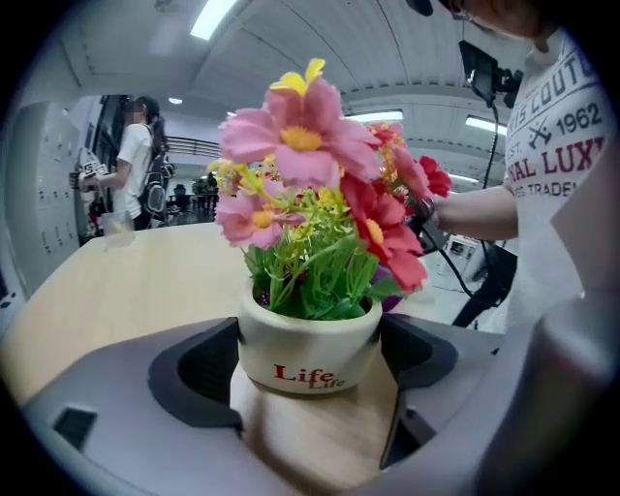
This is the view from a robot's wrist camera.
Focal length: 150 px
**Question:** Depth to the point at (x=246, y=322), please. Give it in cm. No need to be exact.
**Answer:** 9 cm

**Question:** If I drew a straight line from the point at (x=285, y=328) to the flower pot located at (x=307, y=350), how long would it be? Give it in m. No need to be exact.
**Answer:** 0.02 m

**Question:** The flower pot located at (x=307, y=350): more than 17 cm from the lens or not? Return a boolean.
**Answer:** false

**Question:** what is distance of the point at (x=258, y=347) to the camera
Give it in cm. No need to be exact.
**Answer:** 8 cm

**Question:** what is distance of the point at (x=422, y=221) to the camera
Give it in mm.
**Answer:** 182 mm

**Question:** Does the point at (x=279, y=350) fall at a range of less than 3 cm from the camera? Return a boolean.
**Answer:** false

